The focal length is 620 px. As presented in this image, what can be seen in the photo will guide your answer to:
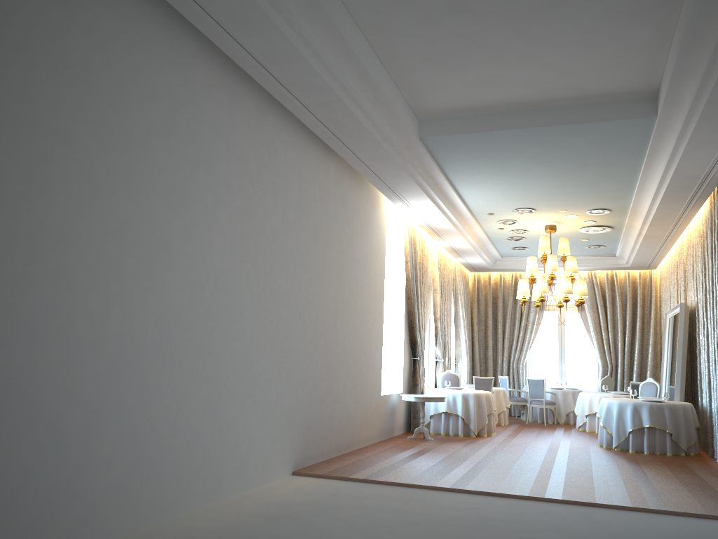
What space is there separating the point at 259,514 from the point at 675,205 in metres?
8.40

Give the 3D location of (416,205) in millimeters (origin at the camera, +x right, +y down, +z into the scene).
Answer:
(1002, -1112, 10898)

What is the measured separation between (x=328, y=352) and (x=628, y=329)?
1115cm

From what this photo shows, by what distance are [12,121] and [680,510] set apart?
21.6 ft

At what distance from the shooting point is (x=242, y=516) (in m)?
5.36

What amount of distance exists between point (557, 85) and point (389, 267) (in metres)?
5.88

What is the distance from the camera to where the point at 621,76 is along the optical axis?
6.92m

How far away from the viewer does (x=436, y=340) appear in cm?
1463

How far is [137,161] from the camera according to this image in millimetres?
4862

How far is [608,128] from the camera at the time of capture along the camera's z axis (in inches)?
306

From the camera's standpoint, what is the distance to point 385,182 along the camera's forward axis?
958 cm

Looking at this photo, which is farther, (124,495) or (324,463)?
(324,463)

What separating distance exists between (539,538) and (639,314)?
13091 mm

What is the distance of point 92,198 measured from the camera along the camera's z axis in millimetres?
4402

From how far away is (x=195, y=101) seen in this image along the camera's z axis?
561 centimetres

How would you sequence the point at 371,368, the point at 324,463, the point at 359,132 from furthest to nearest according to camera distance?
the point at 371,368 > the point at 324,463 > the point at 359,132

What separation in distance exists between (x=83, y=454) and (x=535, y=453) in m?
7.45

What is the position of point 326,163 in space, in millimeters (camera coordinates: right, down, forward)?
(-446, -1454, 8513)

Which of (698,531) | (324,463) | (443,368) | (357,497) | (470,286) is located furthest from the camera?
(470,286)

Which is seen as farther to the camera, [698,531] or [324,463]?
[324,463]

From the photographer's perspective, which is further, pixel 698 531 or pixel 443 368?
pixel 443 368

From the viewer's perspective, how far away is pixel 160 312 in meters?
5.10

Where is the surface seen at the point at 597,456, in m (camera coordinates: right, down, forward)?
(3.71, 2.92, 9.70)
